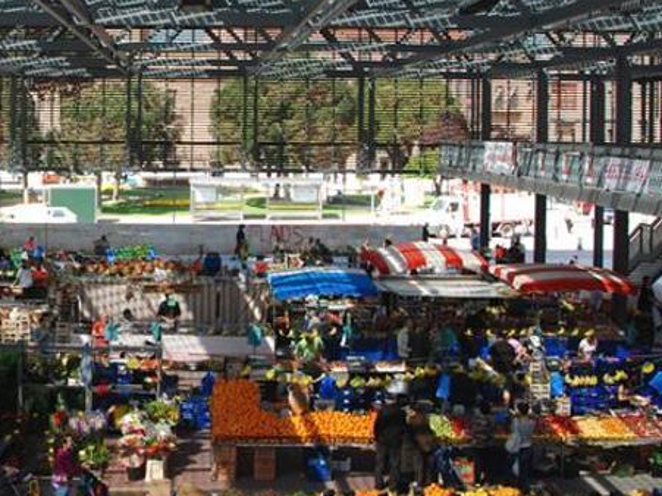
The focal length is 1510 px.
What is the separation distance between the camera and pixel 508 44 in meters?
28.4

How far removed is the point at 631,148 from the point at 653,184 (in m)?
2.50

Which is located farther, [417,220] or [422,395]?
[417,220]

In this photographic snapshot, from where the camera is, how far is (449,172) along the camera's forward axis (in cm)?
4146

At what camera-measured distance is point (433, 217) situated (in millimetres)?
60872

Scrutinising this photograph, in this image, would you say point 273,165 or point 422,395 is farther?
point 273,165

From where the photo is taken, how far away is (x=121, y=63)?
36492 mm

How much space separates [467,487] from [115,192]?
194ft

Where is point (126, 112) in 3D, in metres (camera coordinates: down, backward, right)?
(-4.04, -44.92, -6.07)

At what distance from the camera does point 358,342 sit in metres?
23.7

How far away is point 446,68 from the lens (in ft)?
133

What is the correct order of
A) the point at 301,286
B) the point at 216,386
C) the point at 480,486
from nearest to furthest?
the point at 480,486, the point at 216,386, the point at 301,286

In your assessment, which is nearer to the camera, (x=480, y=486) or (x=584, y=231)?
(x=480, y=486)

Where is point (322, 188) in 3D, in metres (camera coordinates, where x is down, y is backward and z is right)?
(-2.36, -60.22, -0.35)

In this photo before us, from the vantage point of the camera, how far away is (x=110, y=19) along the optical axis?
79.8 ft

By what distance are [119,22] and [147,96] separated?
98.1ft

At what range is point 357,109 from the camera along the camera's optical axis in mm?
46761

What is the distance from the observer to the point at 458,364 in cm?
2099

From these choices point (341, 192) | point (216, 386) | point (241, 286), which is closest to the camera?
point (216, 386)

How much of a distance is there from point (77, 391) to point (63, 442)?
212 centimetres

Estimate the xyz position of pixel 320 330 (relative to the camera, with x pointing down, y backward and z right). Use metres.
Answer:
(1.35, -24.60, -0.17)

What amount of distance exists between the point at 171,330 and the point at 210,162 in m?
18.9

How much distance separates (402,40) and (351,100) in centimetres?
1273
